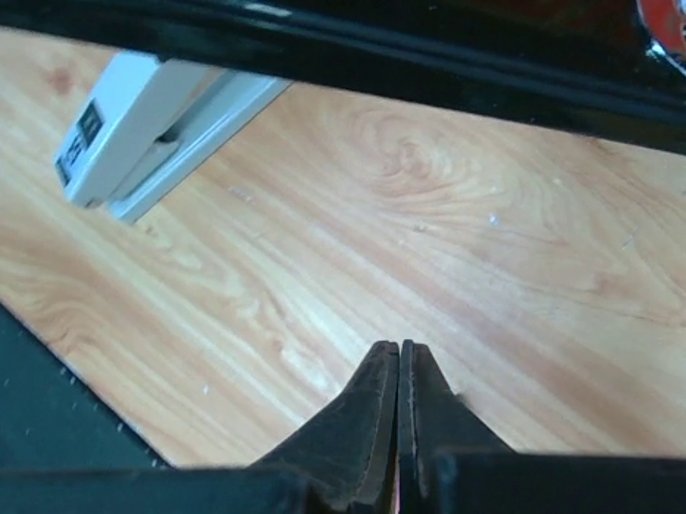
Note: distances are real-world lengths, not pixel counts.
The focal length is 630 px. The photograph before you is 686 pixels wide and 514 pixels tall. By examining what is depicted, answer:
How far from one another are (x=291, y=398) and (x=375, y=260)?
0.065 meters

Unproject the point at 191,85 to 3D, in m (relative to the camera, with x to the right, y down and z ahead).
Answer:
(-0.057, -0.065, 0.249)

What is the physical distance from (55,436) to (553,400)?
0.237m

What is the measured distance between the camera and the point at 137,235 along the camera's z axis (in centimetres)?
30.0

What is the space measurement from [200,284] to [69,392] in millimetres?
92

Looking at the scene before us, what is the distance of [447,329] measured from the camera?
22.3 cm

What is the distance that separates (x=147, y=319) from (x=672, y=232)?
220 mm

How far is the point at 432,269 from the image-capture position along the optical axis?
0.228 metres

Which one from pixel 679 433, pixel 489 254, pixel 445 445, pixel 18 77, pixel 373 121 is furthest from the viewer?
pixel 18 77

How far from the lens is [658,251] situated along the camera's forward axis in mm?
192

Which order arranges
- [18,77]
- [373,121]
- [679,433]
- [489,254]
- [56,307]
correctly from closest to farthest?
[679,433]
[489,254]
[373,121]
[56,307]
[18,77]

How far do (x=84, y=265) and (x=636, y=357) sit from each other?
0.251m

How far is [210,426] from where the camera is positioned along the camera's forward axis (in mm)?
269

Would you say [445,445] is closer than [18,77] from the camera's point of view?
Yes

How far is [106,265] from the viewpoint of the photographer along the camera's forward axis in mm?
308

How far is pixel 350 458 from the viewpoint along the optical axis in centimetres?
8.1

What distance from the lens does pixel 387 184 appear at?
24.0cm

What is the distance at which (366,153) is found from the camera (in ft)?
0.806

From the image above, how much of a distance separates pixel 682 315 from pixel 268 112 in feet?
0.584

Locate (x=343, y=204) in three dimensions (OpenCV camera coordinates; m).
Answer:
(0.001, -0.020, 0.249)

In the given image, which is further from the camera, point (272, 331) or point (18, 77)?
point (18, 77)

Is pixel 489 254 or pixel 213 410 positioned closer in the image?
pixel 489 254

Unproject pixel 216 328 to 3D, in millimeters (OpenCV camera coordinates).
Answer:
(-53, 31, 273)
